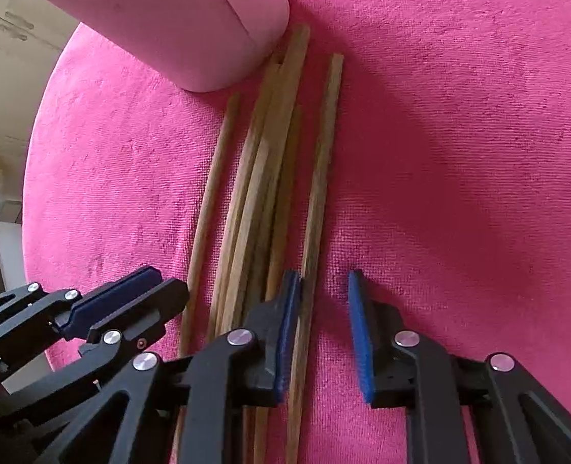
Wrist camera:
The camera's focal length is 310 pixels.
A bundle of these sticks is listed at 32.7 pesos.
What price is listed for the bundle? 32.7 pesos
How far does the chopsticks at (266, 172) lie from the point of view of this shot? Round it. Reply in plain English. Its depth is about 13 centimeters.
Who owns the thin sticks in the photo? The photo can't show who owns them, so I can't tell.
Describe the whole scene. Several thin brown sticks lie roughly side by side on a bright pink surface. A smooth pink object, perhaps a cup, stands at the top edge. Black gripper parts with dark blue tips reach in from the bottom.
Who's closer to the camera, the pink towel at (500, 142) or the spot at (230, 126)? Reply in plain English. The closer one is the pink towel at (500, 142).
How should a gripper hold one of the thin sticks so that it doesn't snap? Gently, near its middle
